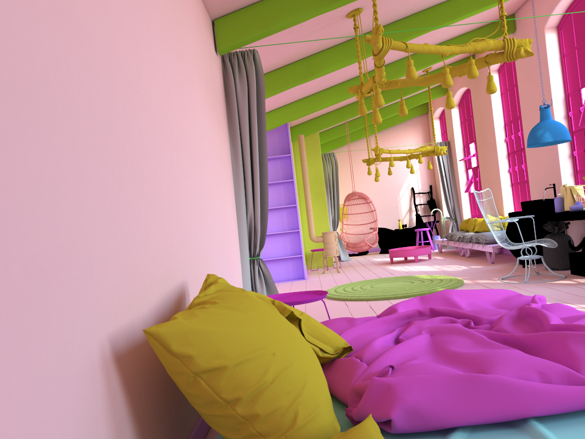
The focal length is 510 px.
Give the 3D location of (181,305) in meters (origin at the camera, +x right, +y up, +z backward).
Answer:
(-0.54, -0.39, -2.44)

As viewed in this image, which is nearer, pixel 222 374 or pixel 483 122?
pixel 222 374

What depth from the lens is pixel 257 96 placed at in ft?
16.1

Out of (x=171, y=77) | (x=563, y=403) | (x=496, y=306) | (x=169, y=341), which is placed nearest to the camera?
(x=169, y=341)

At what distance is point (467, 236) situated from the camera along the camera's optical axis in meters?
9.96

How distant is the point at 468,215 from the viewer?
1246 cm

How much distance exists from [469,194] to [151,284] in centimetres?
1153

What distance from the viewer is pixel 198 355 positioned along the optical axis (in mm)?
1572

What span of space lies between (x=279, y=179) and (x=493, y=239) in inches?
157

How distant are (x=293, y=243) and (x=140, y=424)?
790cm

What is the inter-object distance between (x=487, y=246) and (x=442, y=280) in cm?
228

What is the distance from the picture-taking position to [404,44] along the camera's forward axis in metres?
4.35

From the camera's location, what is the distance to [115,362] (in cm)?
159

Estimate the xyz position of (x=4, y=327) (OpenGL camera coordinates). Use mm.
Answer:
(-595, -210, -1046)

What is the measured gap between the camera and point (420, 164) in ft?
48.3

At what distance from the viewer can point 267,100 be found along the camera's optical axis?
786cm

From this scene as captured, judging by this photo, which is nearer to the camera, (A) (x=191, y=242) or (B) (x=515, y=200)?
(A) (x=191, y=242)

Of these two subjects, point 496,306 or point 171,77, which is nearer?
point 171,77

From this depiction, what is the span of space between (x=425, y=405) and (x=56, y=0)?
5.70 feet

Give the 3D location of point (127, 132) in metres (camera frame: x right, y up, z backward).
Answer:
(-0.63, 0.36, -1.94)

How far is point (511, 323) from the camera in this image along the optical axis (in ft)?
8.12

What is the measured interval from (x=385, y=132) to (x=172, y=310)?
1326 centimetres

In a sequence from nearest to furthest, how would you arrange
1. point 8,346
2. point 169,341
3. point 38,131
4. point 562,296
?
point 8,346
point 38,131
point 169,341
point 562,296
